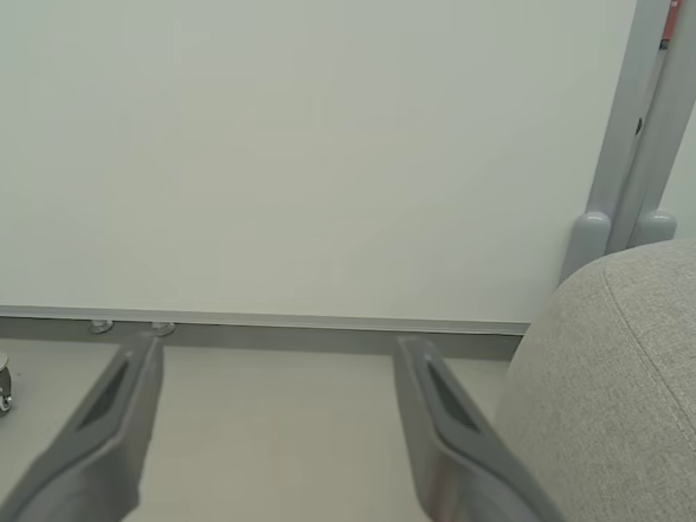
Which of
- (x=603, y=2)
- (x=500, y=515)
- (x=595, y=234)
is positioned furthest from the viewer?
(x=595, y=234)

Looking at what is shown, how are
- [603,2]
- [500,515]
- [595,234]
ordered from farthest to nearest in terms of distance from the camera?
1. [595,234]
2. [603,2]
3. [500,515]

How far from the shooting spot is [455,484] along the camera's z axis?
7.8cm

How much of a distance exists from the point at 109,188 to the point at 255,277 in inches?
8.81

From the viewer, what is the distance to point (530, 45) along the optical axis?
65.8 centimetres

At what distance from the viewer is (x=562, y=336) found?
429 mm

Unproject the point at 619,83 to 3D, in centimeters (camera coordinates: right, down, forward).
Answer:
(27.8, -18.1, 67.5)

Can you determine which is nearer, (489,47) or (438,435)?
(438,435)

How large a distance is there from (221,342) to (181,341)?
0.220 ft

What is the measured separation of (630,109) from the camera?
0.69 m

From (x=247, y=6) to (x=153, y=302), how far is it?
0.41 meters

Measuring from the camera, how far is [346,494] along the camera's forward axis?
25.85 inches

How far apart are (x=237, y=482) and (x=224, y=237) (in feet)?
1.05

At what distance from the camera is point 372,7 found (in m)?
0.64

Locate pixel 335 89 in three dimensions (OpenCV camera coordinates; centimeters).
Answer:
(-1.6, -18.8, 67.9)

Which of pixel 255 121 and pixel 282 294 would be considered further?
pixel 282 294

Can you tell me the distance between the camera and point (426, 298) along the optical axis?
806 mm

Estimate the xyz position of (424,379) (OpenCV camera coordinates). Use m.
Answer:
(0.012, 0.019, 0.094)

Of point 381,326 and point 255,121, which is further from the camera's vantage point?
point 381,326

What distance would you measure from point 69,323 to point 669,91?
888 millimetres

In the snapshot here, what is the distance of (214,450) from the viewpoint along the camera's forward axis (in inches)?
27.99

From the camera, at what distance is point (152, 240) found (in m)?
0.77

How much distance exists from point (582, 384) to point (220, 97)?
0.50 meters
